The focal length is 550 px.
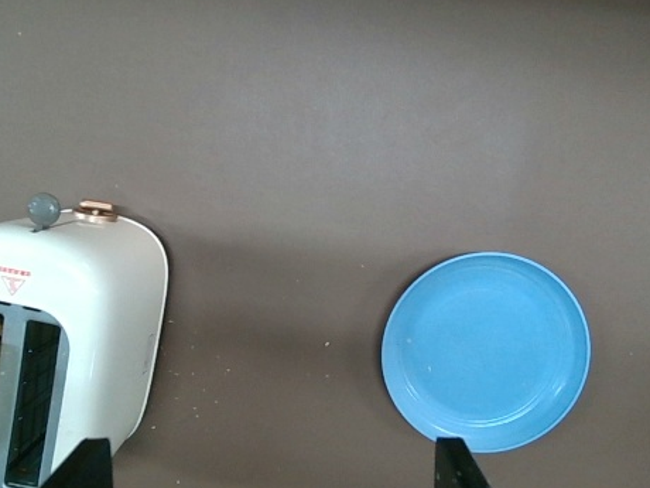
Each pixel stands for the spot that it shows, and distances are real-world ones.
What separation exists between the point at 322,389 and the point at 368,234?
0.535 ft

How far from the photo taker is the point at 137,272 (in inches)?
17.69

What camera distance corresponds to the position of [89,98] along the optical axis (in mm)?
515

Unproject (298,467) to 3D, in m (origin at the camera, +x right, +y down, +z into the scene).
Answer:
(-0.027, 0.229, 0.561)

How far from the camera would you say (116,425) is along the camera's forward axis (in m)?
0.452

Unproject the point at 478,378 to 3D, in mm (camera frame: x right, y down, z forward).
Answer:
(152, 133, 546)

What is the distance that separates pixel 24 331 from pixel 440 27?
0.437 m

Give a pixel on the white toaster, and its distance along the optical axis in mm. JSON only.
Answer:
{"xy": [65, 321], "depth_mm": 374}

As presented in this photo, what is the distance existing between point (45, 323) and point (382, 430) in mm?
339

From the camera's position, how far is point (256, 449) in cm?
55.8

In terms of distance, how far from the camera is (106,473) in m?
0.144

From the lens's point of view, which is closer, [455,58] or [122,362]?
[122,362]

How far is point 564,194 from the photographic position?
533 mm

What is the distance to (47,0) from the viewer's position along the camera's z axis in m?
0.504

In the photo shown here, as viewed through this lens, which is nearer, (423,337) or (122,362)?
(122,362)

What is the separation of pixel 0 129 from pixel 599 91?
57.6 centimetres

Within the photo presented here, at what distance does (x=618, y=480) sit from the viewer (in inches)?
22.32
